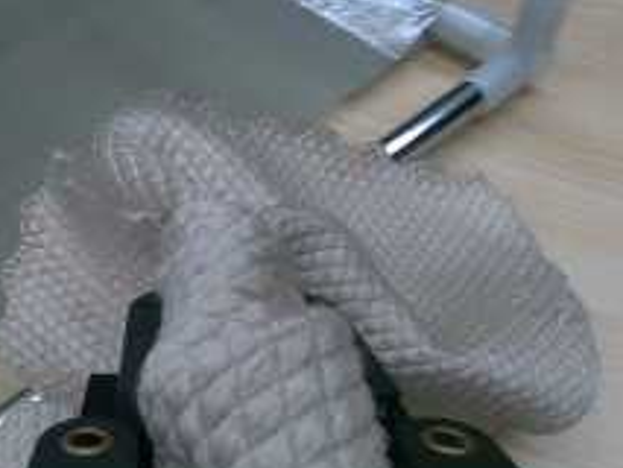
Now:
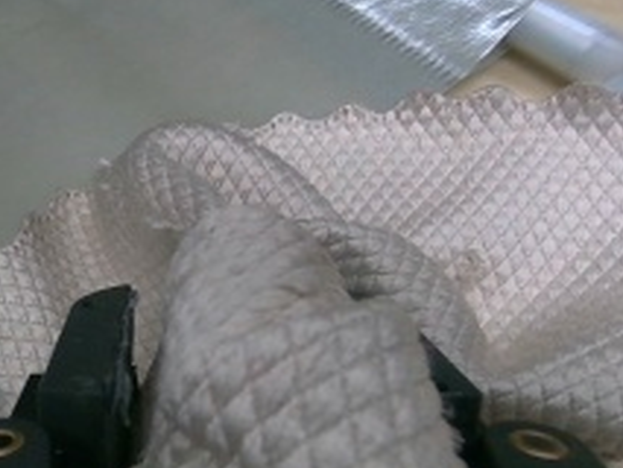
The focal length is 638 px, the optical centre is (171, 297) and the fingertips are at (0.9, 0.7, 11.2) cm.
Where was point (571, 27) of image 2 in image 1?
[473, 21]
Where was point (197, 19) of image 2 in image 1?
[204, 28]
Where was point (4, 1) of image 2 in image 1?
[57, 21]
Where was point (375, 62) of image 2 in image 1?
[336, 52]
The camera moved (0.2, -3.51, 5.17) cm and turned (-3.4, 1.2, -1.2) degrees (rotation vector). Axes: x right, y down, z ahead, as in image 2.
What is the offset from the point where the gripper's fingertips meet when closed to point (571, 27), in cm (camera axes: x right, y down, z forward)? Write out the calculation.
Same point in image 1: (473, 21)
Lens distortion: small
With the camera's turn undone = (473, 21) rotated by (3.4, -1.2, 1.2) degrees = (471, -16)
Parallax in x = 471 − 571 = -100 px
Pixels from centre = 471 − 171 = 300 px
Depth = (focal length × move right − pixels from centre × move ahead) ÷ parallax = (638 × 0.2 − 300 × 5.17) ÷ (-100) = (127.6 − 1551) ÷ (-100) = -1423.4 ÷ (-100) = 14.2 cm
Right of the camera = (x − centre x) × depth ÷ focal length = (571 − 171) × 14.2 ÷ 638 = 8.9 cm
Down from the camera = (y − centre y) × depth ÷ focal length = (27 − 297) × 14.2 ÷ 638 = -6.0 cm
Offset = (right, down, depth) − fingertips = (8.9, -6.0, 14.2) − (0.9, 0.7, 11.2) = (8.0, -6.7, 3.0) cm
Is that point where the fingertips would close? no
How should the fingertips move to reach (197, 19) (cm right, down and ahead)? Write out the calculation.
Same point in image 1: (204, 28)
Lens distortion: small
With the camera's turn undone = (204, 28) rotated by (3.4, -1.2, 1.2) degrees = (198, -17)
Parallax in y = -17 − 19 = -36 px
Pixels from centre = -17 − 297 = -314 px
Depth = (focal length × move down − pixels from centre × move ahead) ÷ parallax = (638 × (-3.51) − (-314) × 5.17) ÷ (-36) = (-2239.38 − (-1623.38)) ÷ (-36) = -616 ÷ (-36) = 17.1 cm
Right of the camera = (x − centre x) × depth ÷ focal length = (197 − 171) × 17.1 ÷ 638 = 0.7 cm
Down from the camera = (y − centre y) × depth ÷ focal length = (19 − 297) × 17.1 ÷ 638 = -7.5 cm
Offset = (right, down, depth) − fingertips = (0.7, -7.5, 17.1) − (0.9, 0.7, 11.2) = (-0.2, -8.2, 5.9) cm
Is that point where the fingertips would close? no
